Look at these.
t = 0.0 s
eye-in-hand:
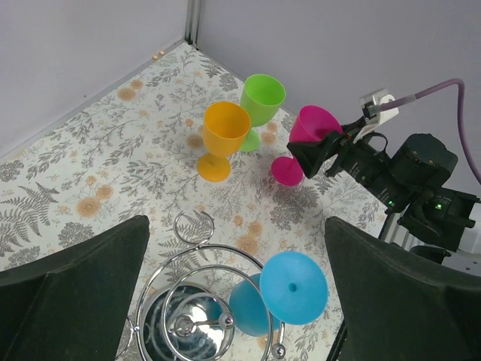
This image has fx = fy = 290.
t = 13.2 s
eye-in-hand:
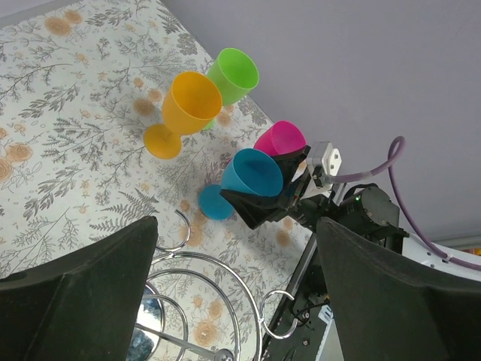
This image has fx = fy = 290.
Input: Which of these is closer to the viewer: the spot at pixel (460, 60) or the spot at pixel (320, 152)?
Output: Looks like the spot at pixel (320, 152).
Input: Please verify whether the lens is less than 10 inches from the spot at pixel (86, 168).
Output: no
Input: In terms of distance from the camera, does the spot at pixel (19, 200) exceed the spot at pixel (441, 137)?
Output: no
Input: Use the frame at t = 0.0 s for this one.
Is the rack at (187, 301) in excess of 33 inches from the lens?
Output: no
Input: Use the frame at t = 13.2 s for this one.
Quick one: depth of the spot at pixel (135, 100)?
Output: I'd say 22.3 inches.
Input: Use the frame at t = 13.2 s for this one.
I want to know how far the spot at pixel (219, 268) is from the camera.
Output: About 21.9 inches from the camera.
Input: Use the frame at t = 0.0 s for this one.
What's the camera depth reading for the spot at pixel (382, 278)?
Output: Its depth is about 3.5 inches.
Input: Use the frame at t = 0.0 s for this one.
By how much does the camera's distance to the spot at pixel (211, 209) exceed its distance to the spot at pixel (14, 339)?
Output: 21.4 inches.
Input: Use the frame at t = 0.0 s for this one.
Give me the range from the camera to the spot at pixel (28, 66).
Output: Depth: 19.7 inches.
